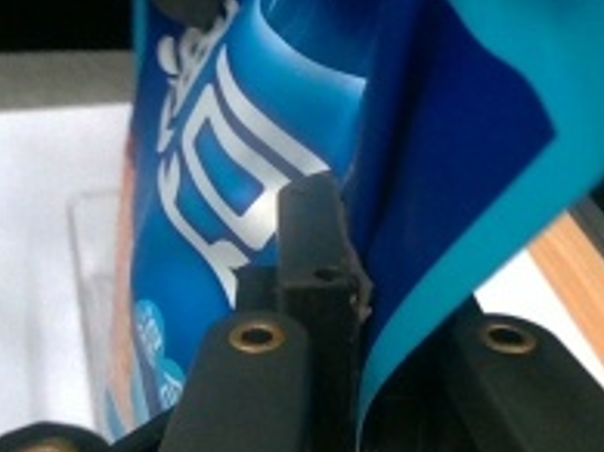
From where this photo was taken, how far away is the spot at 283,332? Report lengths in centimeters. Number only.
7.2
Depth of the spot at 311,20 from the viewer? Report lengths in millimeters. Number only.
101
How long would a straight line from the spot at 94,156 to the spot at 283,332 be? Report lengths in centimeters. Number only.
48.7
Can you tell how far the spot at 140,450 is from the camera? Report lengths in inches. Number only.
2.5
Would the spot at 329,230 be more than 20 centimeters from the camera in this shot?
no
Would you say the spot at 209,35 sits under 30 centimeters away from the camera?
yes
